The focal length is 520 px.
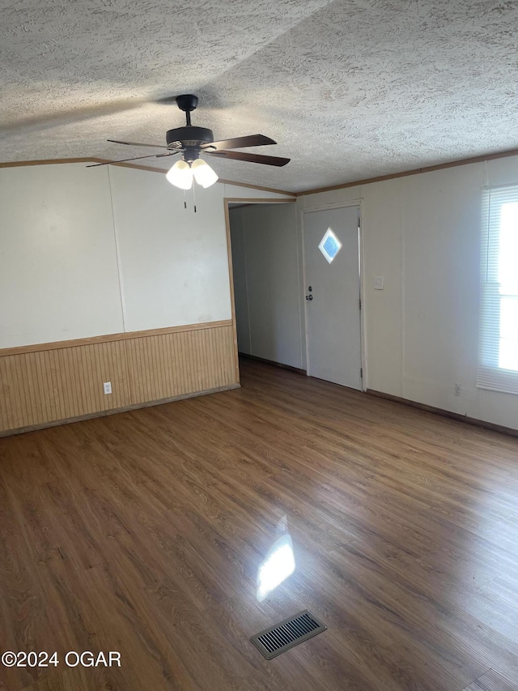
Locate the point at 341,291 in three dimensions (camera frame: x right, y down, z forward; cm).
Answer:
(93, -61, 588)

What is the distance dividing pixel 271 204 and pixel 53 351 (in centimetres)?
334

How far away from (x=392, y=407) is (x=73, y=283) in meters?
3.38

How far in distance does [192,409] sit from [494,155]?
362cm

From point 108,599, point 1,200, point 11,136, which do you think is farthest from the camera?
point 1,200

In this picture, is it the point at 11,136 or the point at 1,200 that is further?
the point at 1,200

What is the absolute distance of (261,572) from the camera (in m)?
2.66

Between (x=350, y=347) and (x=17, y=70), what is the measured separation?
167 inches

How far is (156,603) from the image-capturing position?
245 cm

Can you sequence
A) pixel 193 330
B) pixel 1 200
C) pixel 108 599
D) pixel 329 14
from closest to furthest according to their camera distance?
pixel 329 14
pixel 108 599
pixel 1 200
pixel 193 330

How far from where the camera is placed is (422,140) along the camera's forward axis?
381cm

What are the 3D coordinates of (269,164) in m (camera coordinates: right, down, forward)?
(0.07, -1.15, 3.29)

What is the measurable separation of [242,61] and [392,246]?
294 cm

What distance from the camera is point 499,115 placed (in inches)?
124

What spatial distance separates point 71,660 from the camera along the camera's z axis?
6.98 ft

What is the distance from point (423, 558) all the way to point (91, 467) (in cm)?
260

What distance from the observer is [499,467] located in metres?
3.73

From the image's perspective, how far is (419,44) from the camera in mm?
2254

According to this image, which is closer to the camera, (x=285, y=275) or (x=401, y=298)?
(x=401, y=298)

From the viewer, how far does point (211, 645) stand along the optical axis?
2.18 m

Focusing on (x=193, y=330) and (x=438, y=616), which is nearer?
(x=438, y=616)

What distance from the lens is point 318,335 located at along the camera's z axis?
636 centimetres

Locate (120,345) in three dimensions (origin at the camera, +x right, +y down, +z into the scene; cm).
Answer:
(-144, 0, 541)
